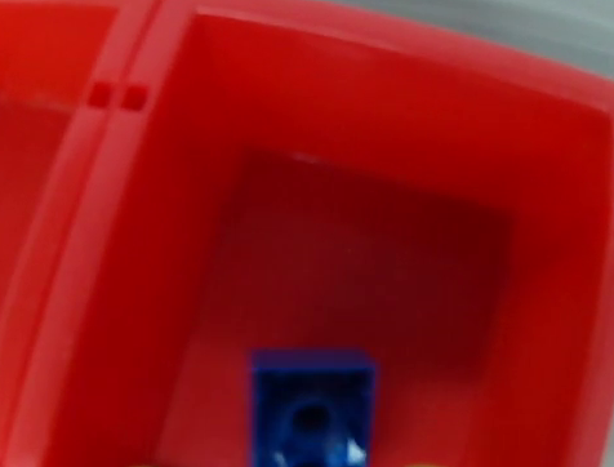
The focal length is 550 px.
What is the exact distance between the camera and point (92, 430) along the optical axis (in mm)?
113

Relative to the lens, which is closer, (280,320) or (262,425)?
(262,425)

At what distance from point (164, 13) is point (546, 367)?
12.3 cm

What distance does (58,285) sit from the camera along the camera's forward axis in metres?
0.102

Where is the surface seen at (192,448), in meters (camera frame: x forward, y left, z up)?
(0.165, 0.037, -0.071)

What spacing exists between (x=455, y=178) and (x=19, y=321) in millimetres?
129

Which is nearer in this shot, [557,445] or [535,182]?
[557,445]

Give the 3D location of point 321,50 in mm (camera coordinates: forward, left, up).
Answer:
(119, -4, 42)

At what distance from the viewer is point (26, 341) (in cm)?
10.1

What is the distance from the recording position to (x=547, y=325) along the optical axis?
12.3 cm

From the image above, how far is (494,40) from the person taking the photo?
7.80 inches

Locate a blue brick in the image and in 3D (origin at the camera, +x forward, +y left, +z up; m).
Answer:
[310, 439], at (0.141, -0.001, -0.057)

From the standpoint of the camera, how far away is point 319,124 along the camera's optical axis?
157 millimetres

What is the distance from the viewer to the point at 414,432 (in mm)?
163

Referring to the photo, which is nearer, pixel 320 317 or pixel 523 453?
pixel 523 453

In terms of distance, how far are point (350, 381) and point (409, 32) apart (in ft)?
0.302

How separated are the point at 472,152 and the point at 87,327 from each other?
0.353ft

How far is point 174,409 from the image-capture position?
168 millimetres
